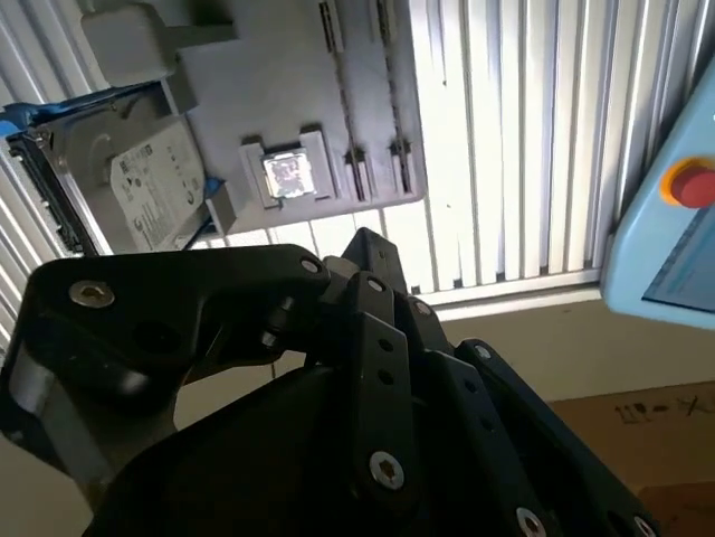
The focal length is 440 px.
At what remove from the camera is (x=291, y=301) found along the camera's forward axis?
0.345 feet

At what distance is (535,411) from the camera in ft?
0.32

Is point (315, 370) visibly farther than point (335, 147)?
No

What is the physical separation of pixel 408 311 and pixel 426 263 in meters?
0.29

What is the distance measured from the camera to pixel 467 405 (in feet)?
0.27

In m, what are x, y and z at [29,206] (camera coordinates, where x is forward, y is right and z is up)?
(0.380, -0.284, 0.053)

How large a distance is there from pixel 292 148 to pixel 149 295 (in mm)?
282

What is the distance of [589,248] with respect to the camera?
0.40 metres

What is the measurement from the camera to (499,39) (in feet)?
1.02

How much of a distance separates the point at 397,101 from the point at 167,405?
0.30m

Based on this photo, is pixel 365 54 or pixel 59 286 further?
pixel 365 54

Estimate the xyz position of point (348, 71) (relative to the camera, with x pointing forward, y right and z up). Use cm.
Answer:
(31.4, -0.6, 14.0)

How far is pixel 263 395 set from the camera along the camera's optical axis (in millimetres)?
77

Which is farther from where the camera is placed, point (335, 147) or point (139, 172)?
point (335, 147)

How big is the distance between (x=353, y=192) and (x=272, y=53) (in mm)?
114

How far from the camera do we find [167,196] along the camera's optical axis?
28.8 centimetres

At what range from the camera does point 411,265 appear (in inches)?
15.96
